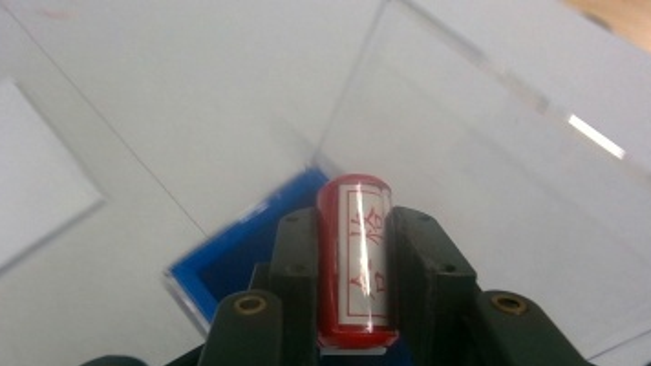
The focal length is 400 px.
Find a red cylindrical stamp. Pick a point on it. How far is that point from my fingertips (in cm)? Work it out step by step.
Where the fingertips would meet: at (350, 242), depth ~ 11.2 cm
Red cylindrical stamp: at (355, 324), depth ~ 8.5 cm
Ahead = object depth - fingertip depth = 8.5 - 11.2 = -2.7 cm
Right of the fingertips ~ -0.1 cm
Down from the fingertips ~ 1.6 cm
Straight-line distance = sqrt(ahead**2 + right**2 + down**2) = sqrt((-2.7)**2 + (-0.1)**2 + 1.6**2) = 3.1 cm
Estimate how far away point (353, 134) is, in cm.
22.5
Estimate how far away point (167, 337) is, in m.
0.172
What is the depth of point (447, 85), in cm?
24.5
